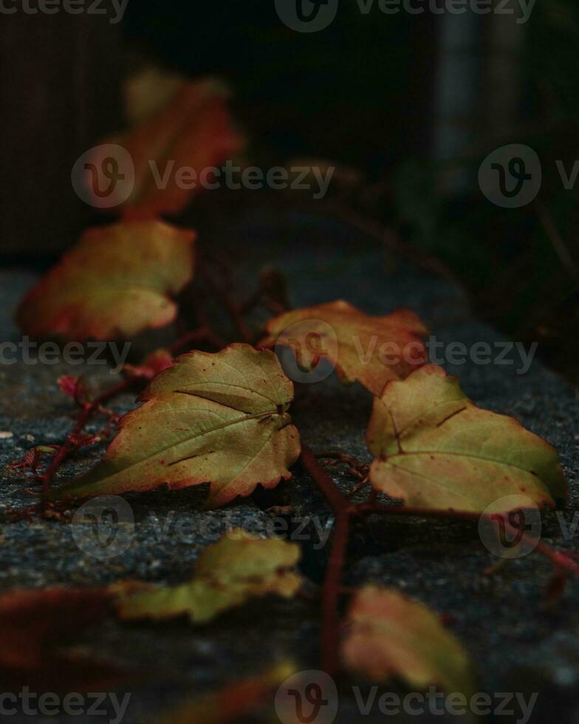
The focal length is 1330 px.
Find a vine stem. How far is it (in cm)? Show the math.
Pixel: (334, 560)
Endpoints: (306, 445), (334, 673)
Span in pixels = √((334 - 306)² + (673 - 445)²) = 230 px
Actual span ≈ 5.3 cm
Depth = focal length × actual span / span in pixels = 1330 × 5.3 / 230 = 30.6 cm
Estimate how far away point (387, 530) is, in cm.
35.0
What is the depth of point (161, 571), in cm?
32.9
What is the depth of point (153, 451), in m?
0.342
